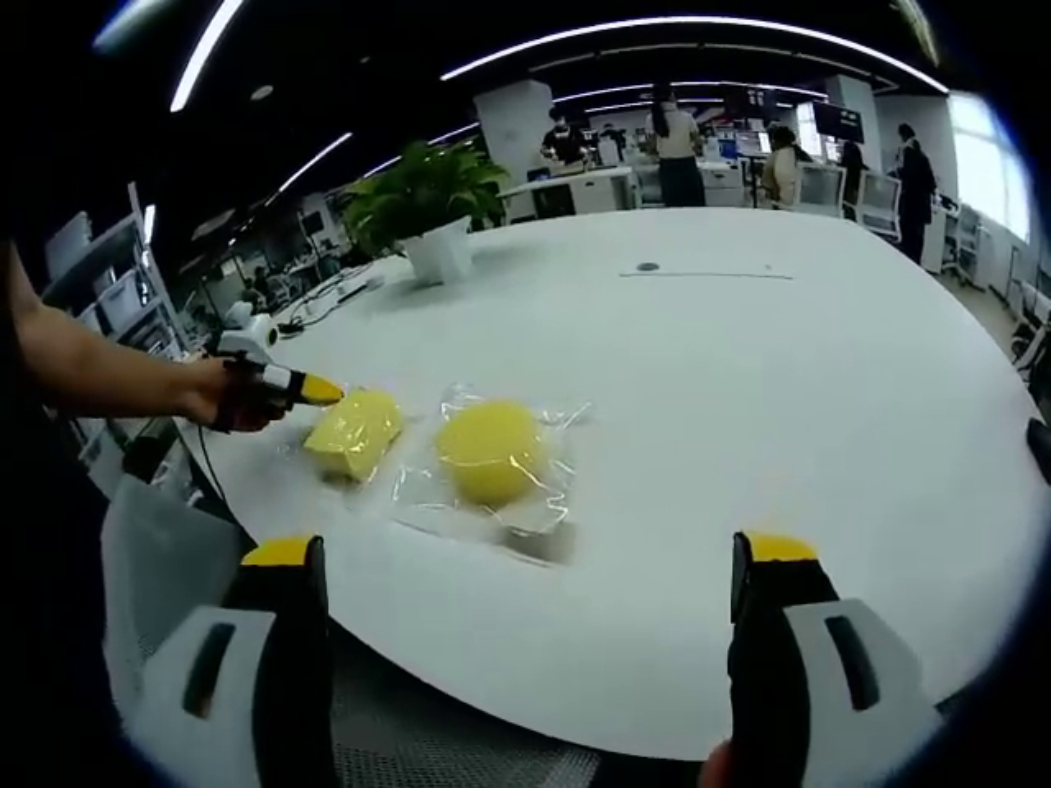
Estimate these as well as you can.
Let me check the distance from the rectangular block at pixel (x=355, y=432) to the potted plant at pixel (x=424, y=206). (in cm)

52.9 cm

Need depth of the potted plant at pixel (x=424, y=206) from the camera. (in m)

0.619 m

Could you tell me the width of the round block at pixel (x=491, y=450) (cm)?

7.7 cm

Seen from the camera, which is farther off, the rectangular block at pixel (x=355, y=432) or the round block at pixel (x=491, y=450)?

the rectangular block

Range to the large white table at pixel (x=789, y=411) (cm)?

23.3 cm

